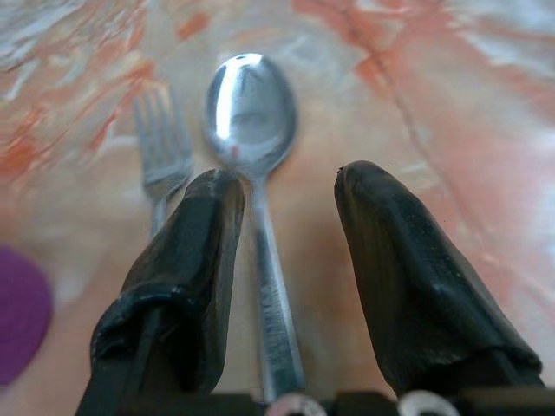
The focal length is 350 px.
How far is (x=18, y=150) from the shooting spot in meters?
0.192

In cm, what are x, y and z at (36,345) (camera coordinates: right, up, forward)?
(-8.6, -5.0, 12.3)

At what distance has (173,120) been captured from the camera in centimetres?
17.2

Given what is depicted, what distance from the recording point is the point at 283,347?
10.2 cm

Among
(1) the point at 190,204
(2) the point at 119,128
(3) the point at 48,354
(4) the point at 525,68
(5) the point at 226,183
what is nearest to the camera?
(1) the point at 190,204

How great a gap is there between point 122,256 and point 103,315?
0.078 m

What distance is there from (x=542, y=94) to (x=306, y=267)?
0.119 meters

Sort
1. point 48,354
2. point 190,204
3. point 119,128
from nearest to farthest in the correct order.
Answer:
point 190,204 < point 48,354 < point 119,128

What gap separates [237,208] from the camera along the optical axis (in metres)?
0.102

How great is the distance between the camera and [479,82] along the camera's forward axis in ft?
0.482

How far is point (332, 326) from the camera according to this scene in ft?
0.331

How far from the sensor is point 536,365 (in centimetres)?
6.2

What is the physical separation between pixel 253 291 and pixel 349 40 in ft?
0.453

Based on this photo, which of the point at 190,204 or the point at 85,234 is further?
the point at 85,234

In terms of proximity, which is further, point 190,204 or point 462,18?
point 462,18

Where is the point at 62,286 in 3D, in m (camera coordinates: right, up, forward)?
(-0.085, -0.032, 0.137)

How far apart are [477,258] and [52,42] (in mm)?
298

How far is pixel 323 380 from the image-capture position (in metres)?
0.094

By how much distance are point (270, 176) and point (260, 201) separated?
1.3 cm

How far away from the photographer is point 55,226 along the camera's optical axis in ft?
0.508

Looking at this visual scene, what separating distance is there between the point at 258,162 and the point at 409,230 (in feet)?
0.290

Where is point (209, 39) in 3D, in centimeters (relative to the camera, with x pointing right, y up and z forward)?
(-4.1, 10.0, 20.9)

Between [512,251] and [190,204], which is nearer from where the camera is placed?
[190,204]
